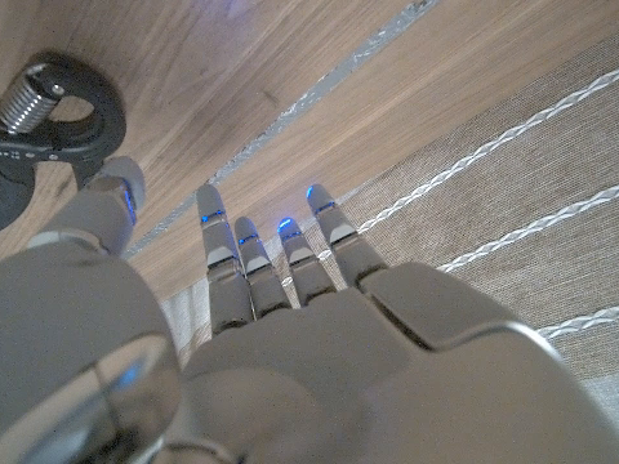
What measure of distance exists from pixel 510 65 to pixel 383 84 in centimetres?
16.4

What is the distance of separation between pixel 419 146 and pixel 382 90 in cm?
18.6

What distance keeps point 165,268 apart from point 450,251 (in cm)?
44.4

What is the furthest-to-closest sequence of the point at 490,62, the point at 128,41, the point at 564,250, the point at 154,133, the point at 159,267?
the point at 159,267
the point at 564,250
the point at 490,62
the point at 154,133
the point at 128,41

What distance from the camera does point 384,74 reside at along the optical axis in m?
0.262

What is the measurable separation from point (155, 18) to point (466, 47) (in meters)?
0.259

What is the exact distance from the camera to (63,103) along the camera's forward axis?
149mm

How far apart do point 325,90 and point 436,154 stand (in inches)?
10.33

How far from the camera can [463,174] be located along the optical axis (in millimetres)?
431

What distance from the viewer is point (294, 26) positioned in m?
0.179

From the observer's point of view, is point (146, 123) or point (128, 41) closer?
point (128, 41)

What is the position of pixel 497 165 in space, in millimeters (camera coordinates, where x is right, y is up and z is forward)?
(236, 78, 414)

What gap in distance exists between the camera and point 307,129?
0.286m

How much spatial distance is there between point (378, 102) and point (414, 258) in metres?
0.232

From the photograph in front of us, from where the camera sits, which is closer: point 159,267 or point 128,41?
point 128,41

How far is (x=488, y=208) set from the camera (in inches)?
16.32

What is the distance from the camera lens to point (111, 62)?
14.4 centimetres

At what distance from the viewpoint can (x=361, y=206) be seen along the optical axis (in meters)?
0.496

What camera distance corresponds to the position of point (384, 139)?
1.254 ft

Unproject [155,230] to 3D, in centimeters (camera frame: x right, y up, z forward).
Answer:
(-19.1, 0.2, 33.3)

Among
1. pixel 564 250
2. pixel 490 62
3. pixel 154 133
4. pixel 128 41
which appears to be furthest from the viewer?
pixel 564 250

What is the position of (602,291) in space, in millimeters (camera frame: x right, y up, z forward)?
(311, -60, 361)

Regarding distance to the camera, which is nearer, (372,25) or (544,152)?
(372,25)
